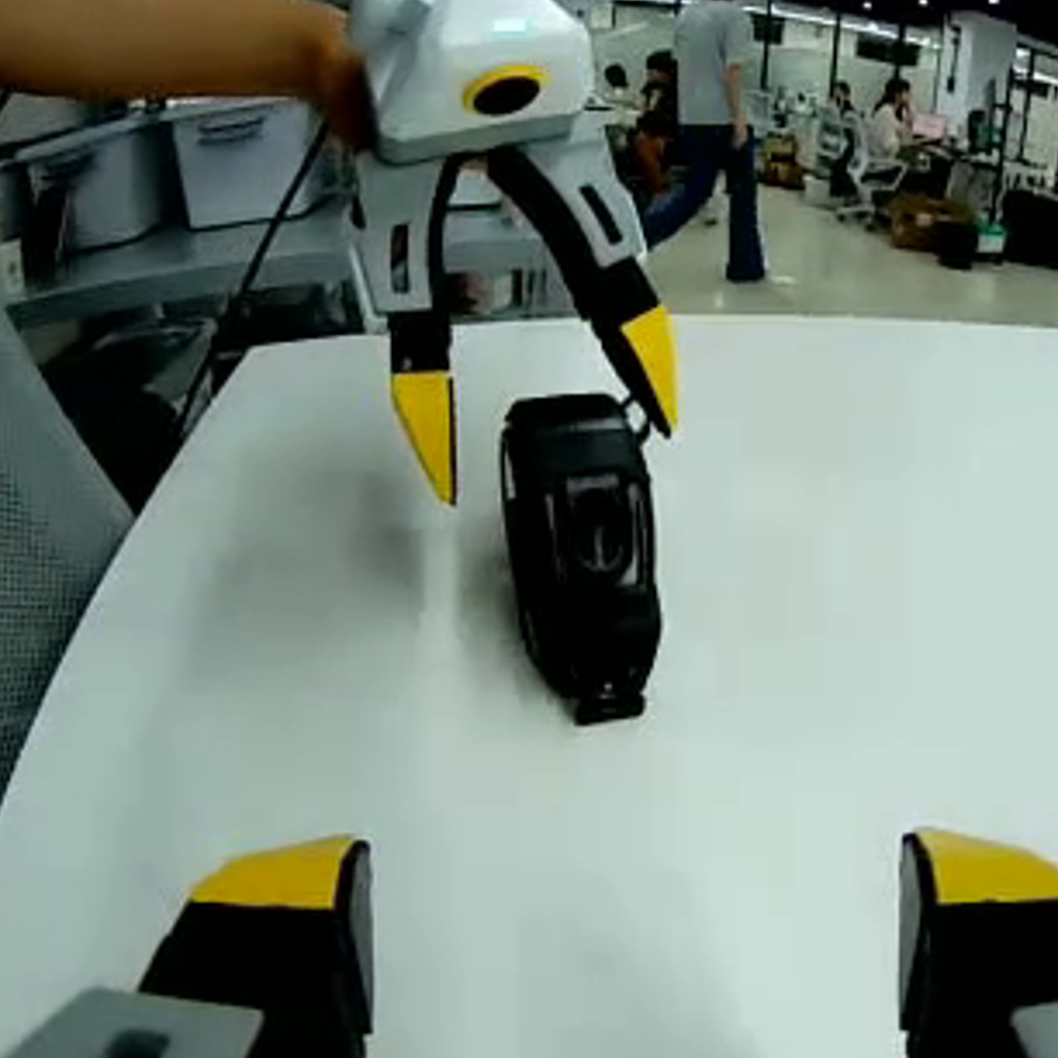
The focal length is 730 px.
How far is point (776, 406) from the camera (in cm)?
45.8
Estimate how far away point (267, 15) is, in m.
0.232
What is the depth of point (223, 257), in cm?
92.8
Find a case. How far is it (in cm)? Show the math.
Pixel: (579, 544)
Edge pixels: (509, 563), (654, 553)
Apparent span = sqrt((654 - 509)**2 + (563 - 553)**2) = 145 px
Physical span ~ 4.9 cm
Depth = focal length * physical span / apparent span = 730 * 4.9 / 145 = 24.7 cm
